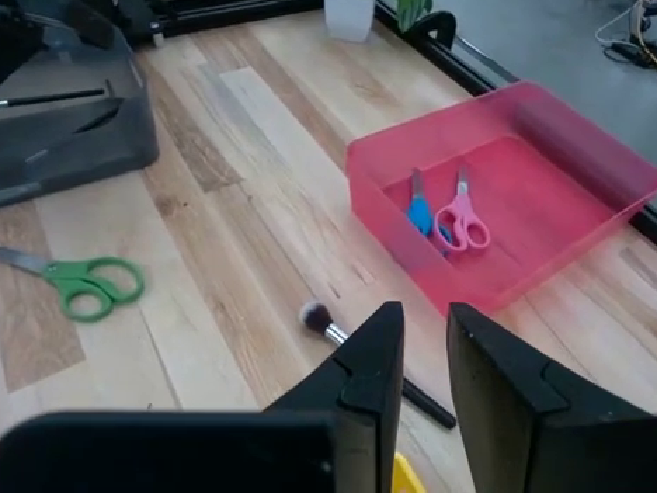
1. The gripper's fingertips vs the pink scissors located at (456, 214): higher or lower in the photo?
Lower
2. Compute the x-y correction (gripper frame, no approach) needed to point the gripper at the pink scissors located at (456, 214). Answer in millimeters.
Right by 59 millimeters, down by 73 millimeters
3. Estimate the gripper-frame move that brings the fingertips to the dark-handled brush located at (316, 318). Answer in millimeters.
Left by 62 millimeters, down by 121 millimeters, forward by 210 millimeters
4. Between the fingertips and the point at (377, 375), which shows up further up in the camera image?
The fingertips
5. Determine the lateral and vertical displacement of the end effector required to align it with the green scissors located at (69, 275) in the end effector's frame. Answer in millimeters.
Left by 257 millimeters, down by 93 millimeters
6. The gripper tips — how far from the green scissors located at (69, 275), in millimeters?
355 millimeters
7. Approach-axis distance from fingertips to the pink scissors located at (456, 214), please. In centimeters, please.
32.6 centimeters
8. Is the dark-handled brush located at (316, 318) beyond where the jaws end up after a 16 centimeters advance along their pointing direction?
Yep
